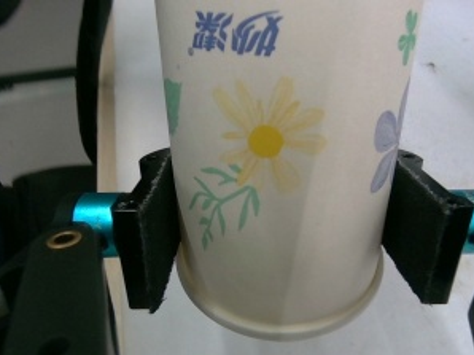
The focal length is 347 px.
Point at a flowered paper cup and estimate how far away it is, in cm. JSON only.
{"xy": [271, 143], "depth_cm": 7.1}
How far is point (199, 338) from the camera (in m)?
0.161
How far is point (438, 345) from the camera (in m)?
0.156
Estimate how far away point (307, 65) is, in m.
0.064
